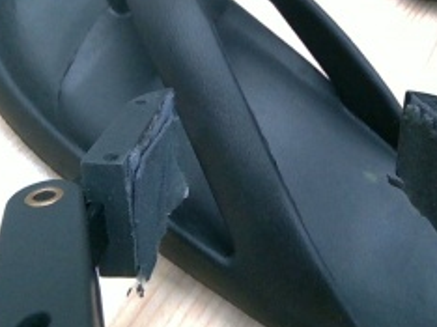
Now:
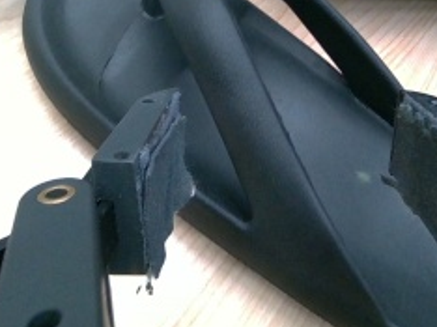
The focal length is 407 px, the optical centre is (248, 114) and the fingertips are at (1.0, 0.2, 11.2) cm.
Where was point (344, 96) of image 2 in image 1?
[332, 106]
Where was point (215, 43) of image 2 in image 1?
[190, 49]
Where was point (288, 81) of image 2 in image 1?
[271, 89]
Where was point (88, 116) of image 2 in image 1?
[45, 134]
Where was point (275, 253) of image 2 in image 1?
[258, 290]
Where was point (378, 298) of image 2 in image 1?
[362, 321]
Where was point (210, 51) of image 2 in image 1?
[183, 57]
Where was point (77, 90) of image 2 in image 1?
[31, 104]
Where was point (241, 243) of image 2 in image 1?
[219, 276]
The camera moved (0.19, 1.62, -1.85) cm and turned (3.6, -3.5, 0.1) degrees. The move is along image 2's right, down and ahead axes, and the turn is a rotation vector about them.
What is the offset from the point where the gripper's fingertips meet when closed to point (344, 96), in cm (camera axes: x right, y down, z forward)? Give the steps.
In image 1: (332, 106)
Lens distortion: small
Without the rotation = (332, 106) rotated by (-3.6, 3.5, -0.1) degrees = (358, 131)
Parallax in y = 131 - 96 = 35 px
Pixels from centre = 131 - 114 = 17 px
Depth = (focal length * move down - pixels from centre * move ahead) / parallax = (407 * 1.62 - 17 * (-1.85)) / 35 = (659.34 - (-31.45)) / 35 = 690.79 / 35 = 19.7 cm
Right of the camera = (x - centre x) * depth / focal length = (344 - 248) * 19.7 / 407 = 4.6 cm
Down from the camera = (y - centre y) * depth / focal length = (96 - 114) * 19.7 / 407 = -0.9 cm
From the fingertips = (right, down, depth) - fingertips = (4.6, -0.9, 19.7) - (1.0, 0.2, 11.2) = (3.6, -1.1, 8.5) cm
Between the fingers? no
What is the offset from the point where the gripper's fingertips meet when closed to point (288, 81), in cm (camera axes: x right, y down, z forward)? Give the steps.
In image 1: (271, 89)
Lens distortion: small
Without the rotation = (271, 89) rotated by (-3.6, 3.5, -0.1) degrees = (296, 114)
Parallax in y = 114 - 81 = 33 px
Pixels from centre = 114 - 114 = 0 px
Depth = (focal length * move down - pixels from centre * move ahead) / parallax = (407 * 1.62 - 0 * (-1.85)) / 33 = (659.34 - 0) / 33 = 659.34 / 33 = 20.0 cm
Right of the camera = (x - centre x) * depth / focal length = (288 - 248) * 20.0 / 407 = 2.0 cm
Down from the camera = (y - centre y) * depth / focal length = (81 - 114) * 20.0 / 407 = -1.6 cm
From the fingertips = (right, down, depth) - fingertips = (2.0, -1.6, 20.0) - (1.0, 0.2, 11.2) = (1.0, -1.8, 8.8) cm
Between the fingers? no
